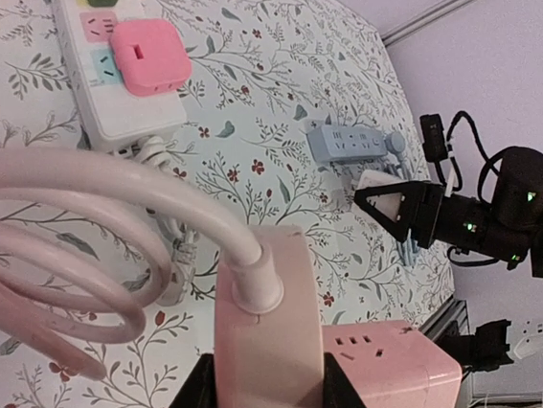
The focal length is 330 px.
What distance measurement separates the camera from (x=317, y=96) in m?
0.45

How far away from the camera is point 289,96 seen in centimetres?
40.8

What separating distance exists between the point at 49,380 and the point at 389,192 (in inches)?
13.78

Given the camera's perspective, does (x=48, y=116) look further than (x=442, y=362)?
Yes

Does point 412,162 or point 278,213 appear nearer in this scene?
point 278,213

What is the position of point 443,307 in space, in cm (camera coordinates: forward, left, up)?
(61.2, -37.0, -22.3)

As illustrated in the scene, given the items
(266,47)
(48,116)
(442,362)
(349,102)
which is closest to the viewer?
(442,362)

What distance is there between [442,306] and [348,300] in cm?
36.9

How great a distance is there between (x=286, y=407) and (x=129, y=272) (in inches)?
7.29

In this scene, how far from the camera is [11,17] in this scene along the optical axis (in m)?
0.19

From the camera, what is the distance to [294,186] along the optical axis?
0.37 metres

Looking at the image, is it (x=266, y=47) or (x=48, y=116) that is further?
(x=266, y=47)

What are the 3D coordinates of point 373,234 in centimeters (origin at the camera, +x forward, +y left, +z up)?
(46.1, -15.0, -4.4)

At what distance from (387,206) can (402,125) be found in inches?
15.65

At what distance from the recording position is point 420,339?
12.3cm

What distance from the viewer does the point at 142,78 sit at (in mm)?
216

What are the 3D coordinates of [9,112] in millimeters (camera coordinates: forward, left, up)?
(181, 193, 67)

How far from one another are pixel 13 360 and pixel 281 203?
284 mm

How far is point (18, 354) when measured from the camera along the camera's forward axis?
0.15 meters

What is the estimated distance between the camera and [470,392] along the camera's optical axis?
649 millimetres

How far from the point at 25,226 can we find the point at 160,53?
0.537 feet

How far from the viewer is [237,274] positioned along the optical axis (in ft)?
0.24

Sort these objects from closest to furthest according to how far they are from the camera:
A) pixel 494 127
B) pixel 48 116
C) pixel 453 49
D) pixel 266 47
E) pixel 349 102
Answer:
pixel 48 116
pixel 266 47
pixel 349 102
pixel 494 127
pixel 453 49
